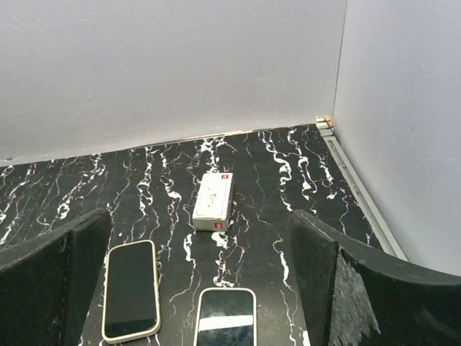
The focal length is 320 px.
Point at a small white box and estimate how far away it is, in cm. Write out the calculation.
Location: (214, 201)
Edge pixels: (197, 199), (231, 203)
Size in pixels = √((231 − 197)² + (203 − 199)²) = 34 px
Physical size ≈ 6.0 cm
Distance from the camera = focal length × physical size / size in pixels = 320 × 6.0 / 34 = 56.5 cm
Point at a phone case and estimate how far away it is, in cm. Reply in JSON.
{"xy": [149, 332], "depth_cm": 39.9}
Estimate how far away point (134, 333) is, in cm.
39.9
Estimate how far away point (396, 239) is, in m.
0.478
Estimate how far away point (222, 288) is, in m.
0.430
